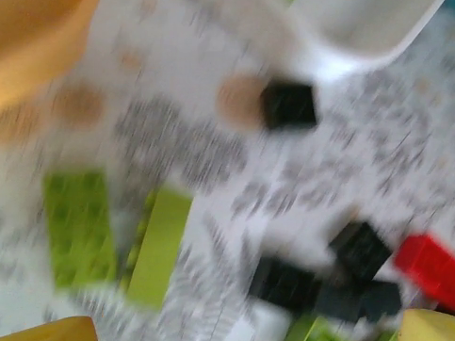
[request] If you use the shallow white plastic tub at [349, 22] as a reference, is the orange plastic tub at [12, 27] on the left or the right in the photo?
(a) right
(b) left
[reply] (b)
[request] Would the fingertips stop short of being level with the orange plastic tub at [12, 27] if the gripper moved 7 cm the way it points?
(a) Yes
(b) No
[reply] (a)
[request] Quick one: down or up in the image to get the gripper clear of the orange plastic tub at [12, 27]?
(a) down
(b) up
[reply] (a)
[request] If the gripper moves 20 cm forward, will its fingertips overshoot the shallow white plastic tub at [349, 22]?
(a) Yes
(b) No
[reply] (b)
